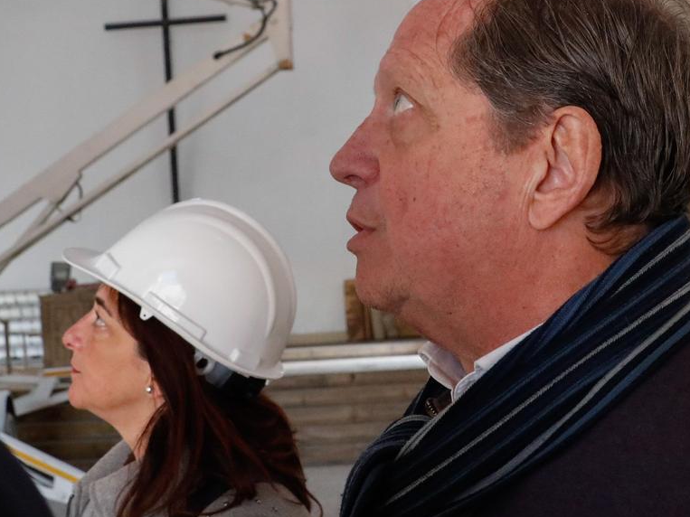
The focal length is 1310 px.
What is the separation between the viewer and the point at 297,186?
56.2ft

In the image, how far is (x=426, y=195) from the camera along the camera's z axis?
5.50 feet

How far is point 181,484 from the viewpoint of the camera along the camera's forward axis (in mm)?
2542

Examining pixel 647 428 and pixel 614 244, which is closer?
pixel 647 428

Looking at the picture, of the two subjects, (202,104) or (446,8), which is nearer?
(446,8)

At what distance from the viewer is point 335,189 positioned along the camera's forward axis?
1715 centimetres

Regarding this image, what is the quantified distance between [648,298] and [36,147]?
16720 millimetres

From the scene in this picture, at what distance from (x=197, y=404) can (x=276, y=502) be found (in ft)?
0.93

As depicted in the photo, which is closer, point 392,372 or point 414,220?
point 414,220

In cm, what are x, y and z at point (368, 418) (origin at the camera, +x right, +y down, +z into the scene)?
(22, 148, 1240)

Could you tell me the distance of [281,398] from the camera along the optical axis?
12.1 m

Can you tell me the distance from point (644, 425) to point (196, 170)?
16119 mm

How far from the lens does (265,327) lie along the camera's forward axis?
2.90 meters

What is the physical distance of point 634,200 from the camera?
1.63 meters

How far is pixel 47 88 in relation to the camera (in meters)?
17.5

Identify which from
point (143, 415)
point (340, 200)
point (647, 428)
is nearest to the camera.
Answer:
point (647, 428)

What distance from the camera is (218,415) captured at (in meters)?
2.70

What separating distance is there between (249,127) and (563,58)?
15724mm

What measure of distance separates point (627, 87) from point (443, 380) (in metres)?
0.49

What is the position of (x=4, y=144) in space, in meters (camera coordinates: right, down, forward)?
(-4.59, -1.54, 17.54)

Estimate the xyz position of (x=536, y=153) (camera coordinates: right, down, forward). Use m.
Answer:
(0.24, -0.13, 1.63)

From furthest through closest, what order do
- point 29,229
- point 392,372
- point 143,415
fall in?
point 392,372 → point 29,229 → point 143,415

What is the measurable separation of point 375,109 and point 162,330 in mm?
1192
